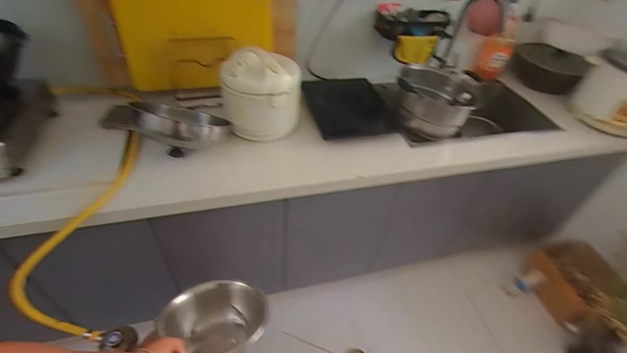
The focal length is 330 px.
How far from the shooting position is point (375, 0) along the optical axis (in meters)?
1.221

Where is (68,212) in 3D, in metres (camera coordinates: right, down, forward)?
(-0.594, 0.086, 0.800)

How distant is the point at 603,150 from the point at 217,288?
141.0cm

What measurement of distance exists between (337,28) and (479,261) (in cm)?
131.4

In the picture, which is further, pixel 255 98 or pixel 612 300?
pixel 612 300

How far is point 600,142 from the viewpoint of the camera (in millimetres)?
1236

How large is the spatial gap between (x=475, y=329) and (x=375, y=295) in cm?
49.1

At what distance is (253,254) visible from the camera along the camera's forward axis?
4.538 ft

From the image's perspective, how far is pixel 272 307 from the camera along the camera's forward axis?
1.403m

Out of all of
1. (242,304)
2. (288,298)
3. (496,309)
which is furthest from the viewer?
(496,309)

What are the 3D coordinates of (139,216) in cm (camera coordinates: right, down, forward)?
(-44.7, 10.2, 85.0)

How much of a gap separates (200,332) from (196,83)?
82.7 cm

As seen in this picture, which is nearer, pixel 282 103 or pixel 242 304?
pixel 242 304

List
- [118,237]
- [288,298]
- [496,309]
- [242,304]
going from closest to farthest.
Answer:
[242,304] < [118,237] < [288,298] < [496,309]

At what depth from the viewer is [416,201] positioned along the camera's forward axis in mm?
1522

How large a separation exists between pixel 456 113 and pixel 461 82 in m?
0.176

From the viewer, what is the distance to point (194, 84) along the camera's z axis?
46.05 inches

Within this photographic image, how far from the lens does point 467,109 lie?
43.48 inches

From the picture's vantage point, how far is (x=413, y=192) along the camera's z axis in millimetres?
1499

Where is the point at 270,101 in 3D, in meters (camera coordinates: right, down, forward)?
(-0.124, -0.217, 0.958)

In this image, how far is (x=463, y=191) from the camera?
4.996 ft

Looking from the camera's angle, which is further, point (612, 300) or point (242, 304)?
point (612, 300)

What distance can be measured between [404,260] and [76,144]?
1.413 metres
